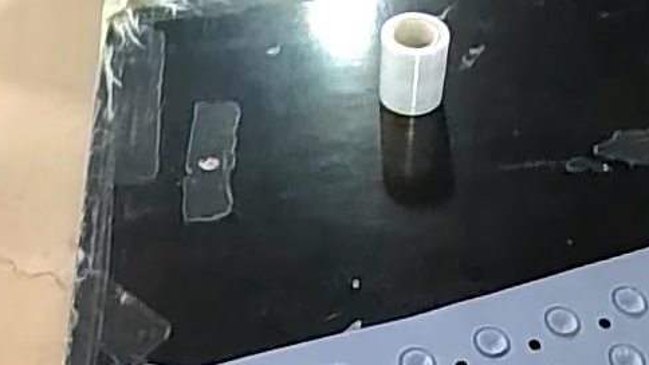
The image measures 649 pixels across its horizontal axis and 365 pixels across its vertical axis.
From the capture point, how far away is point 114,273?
54.1cm

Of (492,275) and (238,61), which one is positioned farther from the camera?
(238,61)

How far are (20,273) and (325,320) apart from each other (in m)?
1.199

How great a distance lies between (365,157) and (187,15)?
0.244m

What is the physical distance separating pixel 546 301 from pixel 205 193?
253mm

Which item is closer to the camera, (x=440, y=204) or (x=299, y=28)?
(x=440, y=204)

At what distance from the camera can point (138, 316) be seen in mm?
517

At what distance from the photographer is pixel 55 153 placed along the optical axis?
67.26 inches

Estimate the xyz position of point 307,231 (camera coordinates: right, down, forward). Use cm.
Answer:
(-1.2, 3.5, 56.9)

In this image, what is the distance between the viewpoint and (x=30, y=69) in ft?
6.038

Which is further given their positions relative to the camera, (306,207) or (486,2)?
(486,2)

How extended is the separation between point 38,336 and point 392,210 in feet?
3.635

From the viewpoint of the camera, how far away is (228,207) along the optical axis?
58.5cm

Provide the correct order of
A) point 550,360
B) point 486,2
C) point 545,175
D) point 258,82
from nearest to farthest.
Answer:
1. point 550,360
2. point 545,175
3. point 258,82
4. point 486,2

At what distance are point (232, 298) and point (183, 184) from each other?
113mm

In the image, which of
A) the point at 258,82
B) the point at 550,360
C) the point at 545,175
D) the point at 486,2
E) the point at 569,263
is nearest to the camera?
the point at 550,360

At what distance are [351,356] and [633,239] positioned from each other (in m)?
0.214

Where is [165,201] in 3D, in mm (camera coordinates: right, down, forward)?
(-116, 14, 586)

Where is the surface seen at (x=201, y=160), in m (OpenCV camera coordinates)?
(-0.093, -0.017, 0.606)

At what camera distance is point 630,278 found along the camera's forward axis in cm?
52.2

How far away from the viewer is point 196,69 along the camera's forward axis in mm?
680

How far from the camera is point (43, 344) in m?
1.483

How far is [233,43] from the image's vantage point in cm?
70.4
